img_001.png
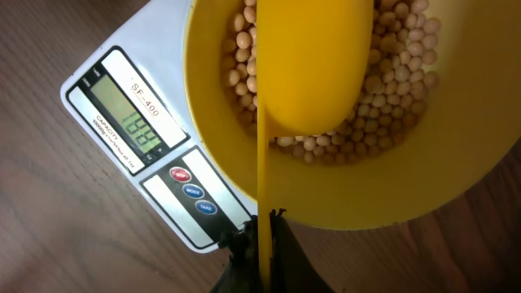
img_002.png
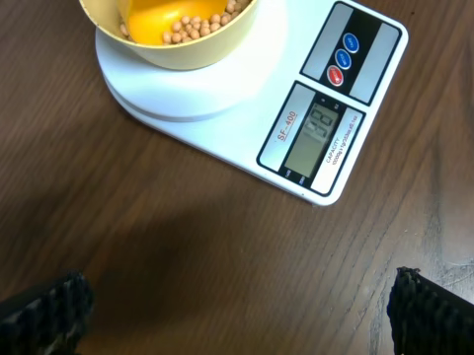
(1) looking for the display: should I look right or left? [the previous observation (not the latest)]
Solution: left
